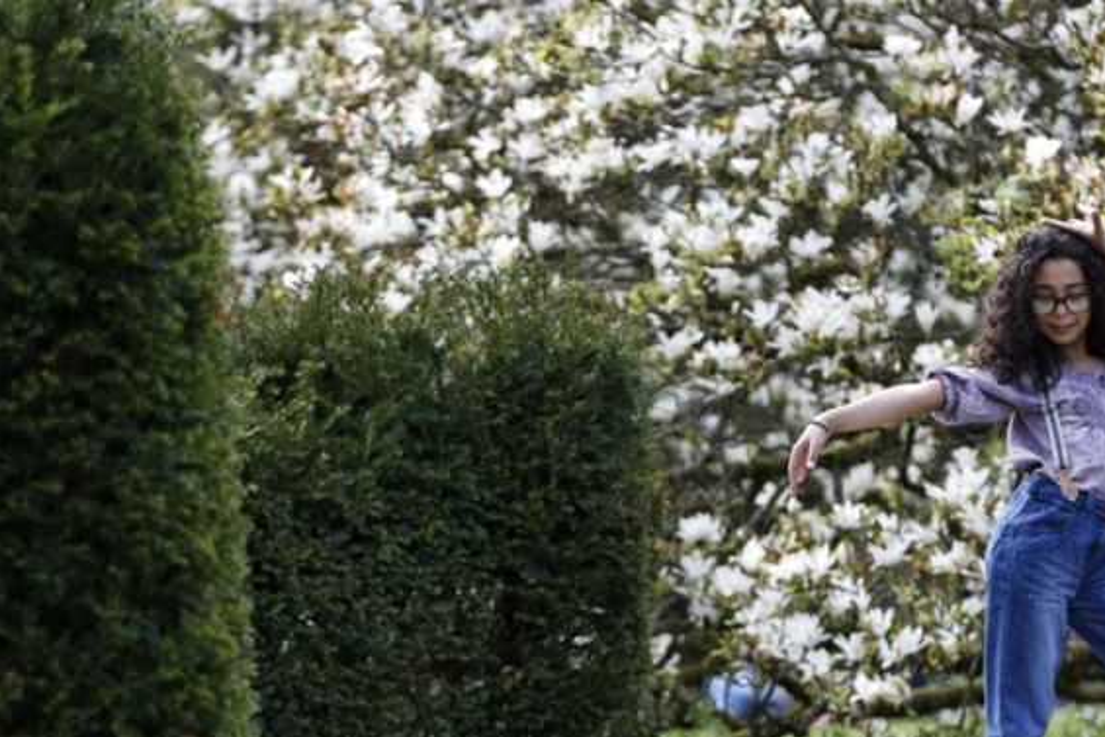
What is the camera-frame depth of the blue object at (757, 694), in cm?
2792.2
